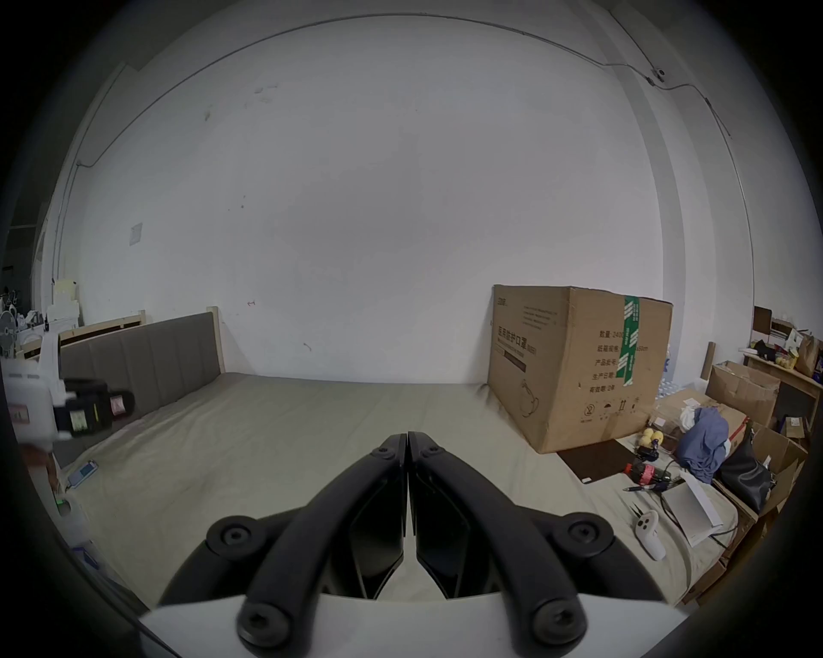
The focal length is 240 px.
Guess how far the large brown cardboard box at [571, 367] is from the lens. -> 22.4 in
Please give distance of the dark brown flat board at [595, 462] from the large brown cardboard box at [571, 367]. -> 12.7 in
